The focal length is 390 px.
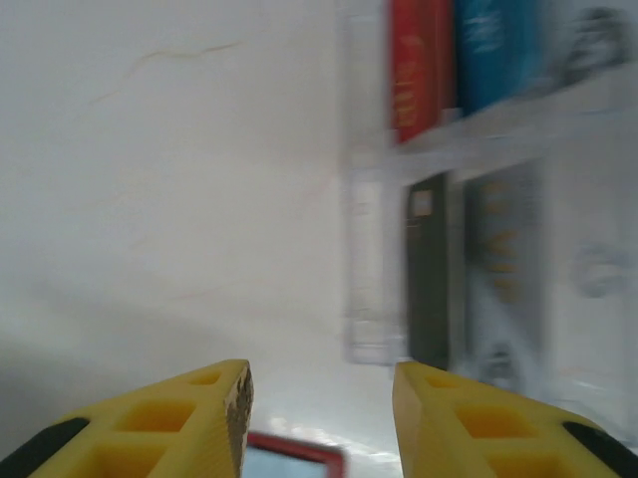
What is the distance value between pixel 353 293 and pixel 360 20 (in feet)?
0.535

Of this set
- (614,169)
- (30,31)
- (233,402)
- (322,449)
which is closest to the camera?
(233,402)

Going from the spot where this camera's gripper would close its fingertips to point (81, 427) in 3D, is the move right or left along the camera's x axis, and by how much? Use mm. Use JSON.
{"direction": "left", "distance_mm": 39}

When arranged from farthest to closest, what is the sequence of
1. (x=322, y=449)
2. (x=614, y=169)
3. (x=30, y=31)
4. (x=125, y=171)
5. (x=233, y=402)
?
(x=30, y=31) > (x=125, y=171) > (x=322, y=449) > (x=614, y=169) > (x=233, y=402)

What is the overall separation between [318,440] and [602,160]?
0.724ft

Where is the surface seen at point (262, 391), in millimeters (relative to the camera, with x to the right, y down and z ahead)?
(-34, 95, 242)

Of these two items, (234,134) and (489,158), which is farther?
(234,134)

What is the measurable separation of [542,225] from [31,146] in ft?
1.144

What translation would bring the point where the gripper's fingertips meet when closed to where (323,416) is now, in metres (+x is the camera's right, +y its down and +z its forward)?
(0.002, 0.073, 0.139)

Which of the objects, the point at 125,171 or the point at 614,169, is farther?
the point at 125,171

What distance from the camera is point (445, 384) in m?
0.078

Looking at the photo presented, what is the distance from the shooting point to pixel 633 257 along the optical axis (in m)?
0.197

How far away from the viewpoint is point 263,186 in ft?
0.805

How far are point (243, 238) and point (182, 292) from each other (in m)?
0.056

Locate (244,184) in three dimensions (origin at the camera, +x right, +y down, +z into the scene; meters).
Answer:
(-0.046, -0.034, 0.248)

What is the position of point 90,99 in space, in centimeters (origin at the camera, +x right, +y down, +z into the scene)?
(-16.2, -10.0, 27.8)

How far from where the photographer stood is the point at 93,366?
0.892 feet

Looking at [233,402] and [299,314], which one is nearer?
[233,402]

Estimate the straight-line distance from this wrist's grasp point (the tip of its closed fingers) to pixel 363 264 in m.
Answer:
0.139

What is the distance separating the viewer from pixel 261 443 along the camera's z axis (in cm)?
24.1

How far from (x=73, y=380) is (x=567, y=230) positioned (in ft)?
1.084

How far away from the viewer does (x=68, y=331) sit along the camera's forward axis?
278 mm

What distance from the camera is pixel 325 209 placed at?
23.6 cm

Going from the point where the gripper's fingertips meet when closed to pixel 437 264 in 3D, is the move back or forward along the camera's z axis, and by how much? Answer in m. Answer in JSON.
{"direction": "forward", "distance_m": 0.100}

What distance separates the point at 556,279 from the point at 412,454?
167 millimetres

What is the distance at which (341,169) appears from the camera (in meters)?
0.234

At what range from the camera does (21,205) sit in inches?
11.43
